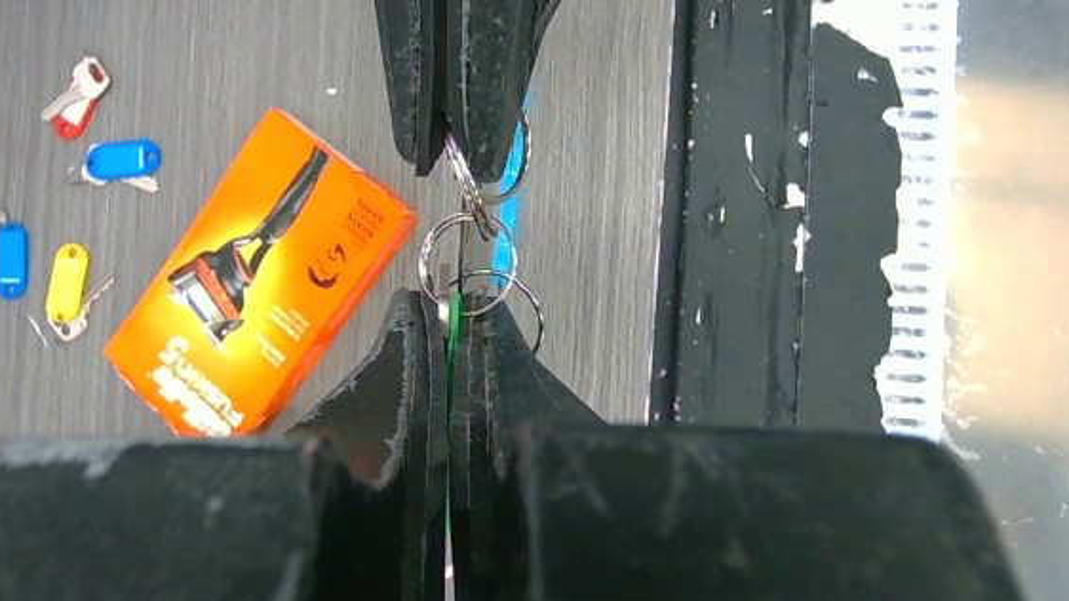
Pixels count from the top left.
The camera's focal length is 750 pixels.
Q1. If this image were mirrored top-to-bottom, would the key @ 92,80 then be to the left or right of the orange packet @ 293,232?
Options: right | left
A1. left

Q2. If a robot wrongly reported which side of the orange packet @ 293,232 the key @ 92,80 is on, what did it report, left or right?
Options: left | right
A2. right

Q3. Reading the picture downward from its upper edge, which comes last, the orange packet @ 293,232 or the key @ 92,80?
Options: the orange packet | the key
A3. the orange packet

